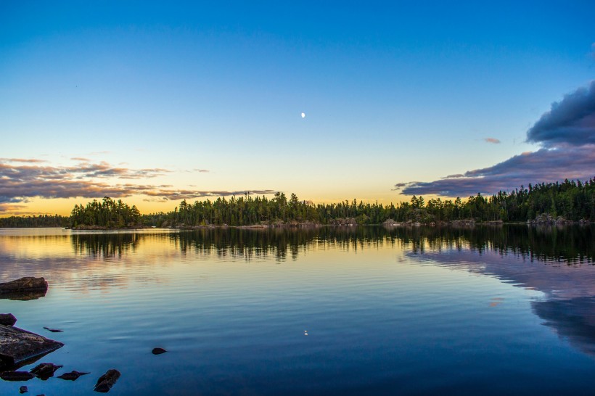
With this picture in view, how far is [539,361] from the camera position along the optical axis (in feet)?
51.9

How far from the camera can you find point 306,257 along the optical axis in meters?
59.4

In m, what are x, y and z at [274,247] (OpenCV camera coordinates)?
(-4.70, 10.22, 79.62)

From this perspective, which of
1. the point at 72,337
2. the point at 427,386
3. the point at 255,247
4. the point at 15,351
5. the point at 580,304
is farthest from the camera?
the point at 255,247

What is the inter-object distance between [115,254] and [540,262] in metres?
66.4

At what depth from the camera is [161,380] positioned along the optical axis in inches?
577

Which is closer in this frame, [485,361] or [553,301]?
[485,361]

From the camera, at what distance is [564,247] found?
65.1 meters

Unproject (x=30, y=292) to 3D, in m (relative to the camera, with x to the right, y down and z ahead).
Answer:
(-22.68, 8.03, 32.84)

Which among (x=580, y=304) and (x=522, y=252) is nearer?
(x=580, y=304)

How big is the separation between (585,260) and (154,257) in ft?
201

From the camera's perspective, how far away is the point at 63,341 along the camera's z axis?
19.4m

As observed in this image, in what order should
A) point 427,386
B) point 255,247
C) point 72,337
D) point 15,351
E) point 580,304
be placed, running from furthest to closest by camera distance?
point 255,247 > point 580,304 > point 72,337 > point 15,351 > point 427,386

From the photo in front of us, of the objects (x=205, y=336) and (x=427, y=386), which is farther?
(x=205, y=336)

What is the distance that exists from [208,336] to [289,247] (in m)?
59.6

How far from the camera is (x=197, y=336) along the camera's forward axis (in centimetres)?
1984

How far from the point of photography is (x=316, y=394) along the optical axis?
522 inches

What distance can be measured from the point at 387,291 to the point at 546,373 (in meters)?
16.3

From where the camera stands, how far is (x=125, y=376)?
15.0 meters

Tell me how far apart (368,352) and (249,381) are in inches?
219

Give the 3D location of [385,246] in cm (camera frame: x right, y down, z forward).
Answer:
(1789, 994, 7856)

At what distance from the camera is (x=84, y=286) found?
35.9 m

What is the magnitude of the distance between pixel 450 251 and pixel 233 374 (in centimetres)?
5655
